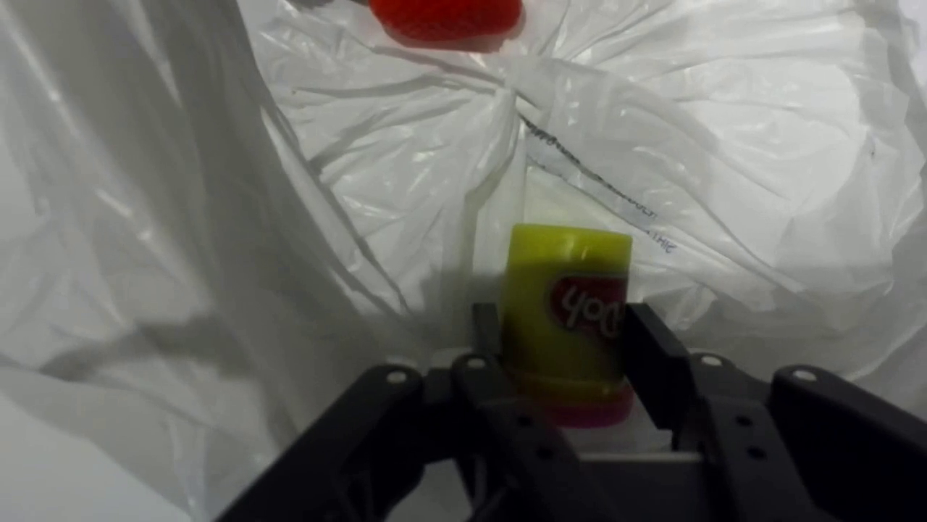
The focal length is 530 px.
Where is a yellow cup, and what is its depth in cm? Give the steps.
Position in the image: (558, 325)
Edges: (564, 227), (567, 428)
Size in the image = sqrt((567 - 564)^2 + (428 - 227)^2) = 201 px
True size: about 6.0 cm
Depth = focal length * true size / size in the image = 530 * 6.0 / 201 = 15.8 cm
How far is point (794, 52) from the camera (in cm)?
16.6
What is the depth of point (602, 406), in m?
0.16
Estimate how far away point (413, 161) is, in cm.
18.0
